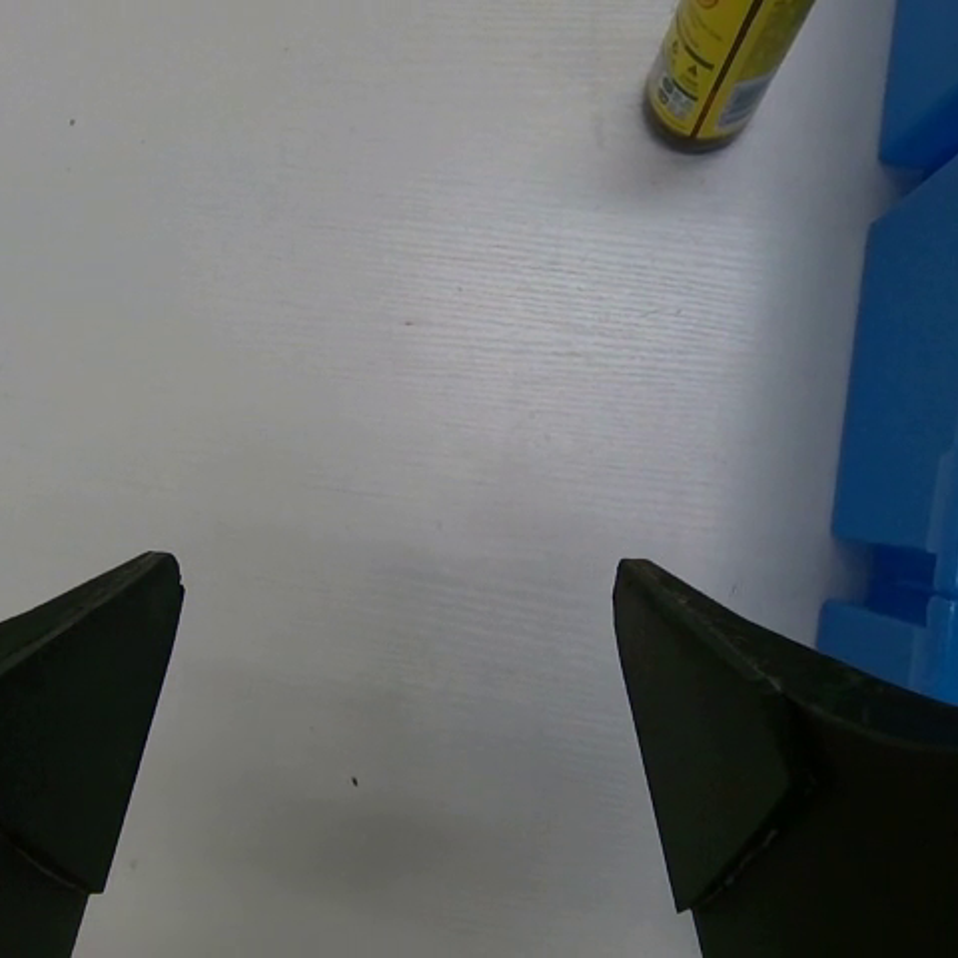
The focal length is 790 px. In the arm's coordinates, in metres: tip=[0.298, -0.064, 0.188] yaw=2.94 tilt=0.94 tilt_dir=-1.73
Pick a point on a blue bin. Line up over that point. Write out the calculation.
Blue bin: pixel (957, 468)
Where the gripper would land: (438, 551)
Offset right in the picture ≈ 0.146 m
Offset up in the picture ≈ 0.025 m
Picture right, in the arm's axes = (cos(yaw), sin(yaw)) = (cos(2.94), sin(2.94)) = (-0.980, 0.200)
Picture up, in the arm's axes = (-sin(yaw), cos(yaw)) = (-0.200, -0.980)
Move = offset right × picture right + offset up × picture up = 0.146 × (-0.980, 0.200) + 0.025 × (-0.200, -0.980) = (-0.148, 0.005) m
New position = tip + move = (0.298, -0.064) + (-0.148, 0.005) = (0.150, -0.059) m
Length of the move = √((-0.148)² + 0.005²) = 0.148 m
Lined up before the move (within 0.02 m)? 0.148 ≥ 0.02, so no
